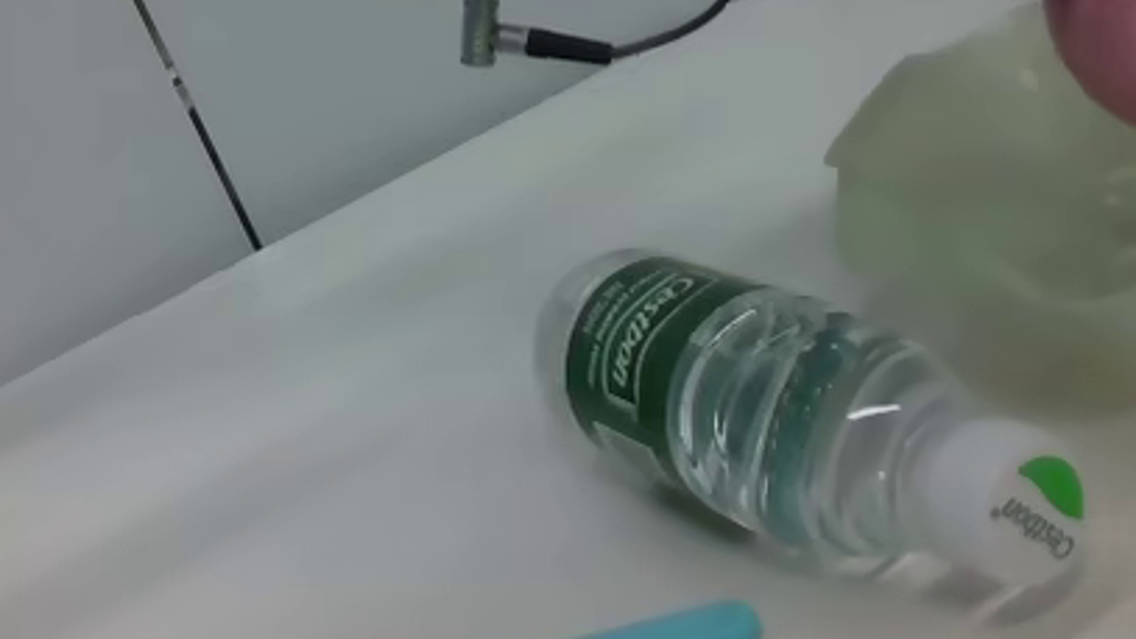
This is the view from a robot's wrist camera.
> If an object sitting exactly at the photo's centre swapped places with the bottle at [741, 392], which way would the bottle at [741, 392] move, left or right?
left
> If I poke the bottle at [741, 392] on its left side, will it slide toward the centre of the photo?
no
